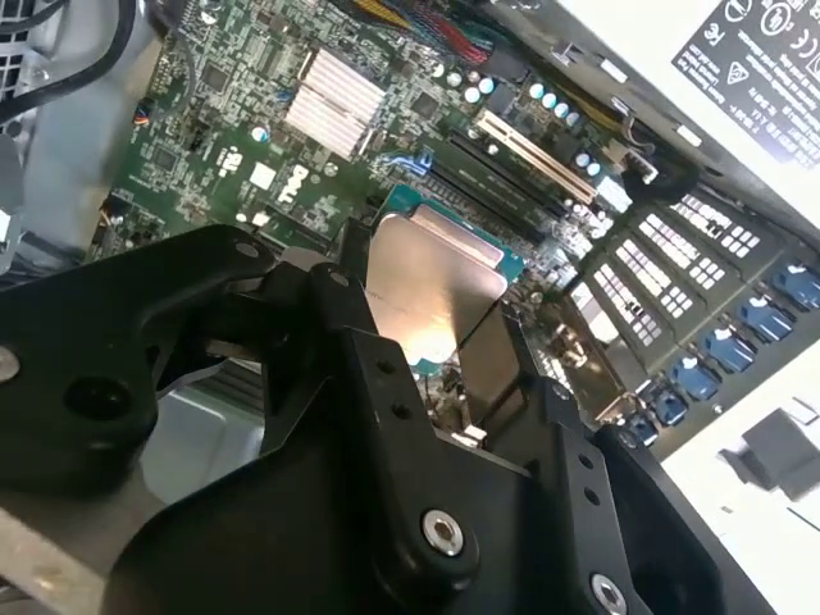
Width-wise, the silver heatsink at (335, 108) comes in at 4.1 cm.
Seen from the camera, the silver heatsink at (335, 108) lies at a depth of 28.4 cm.
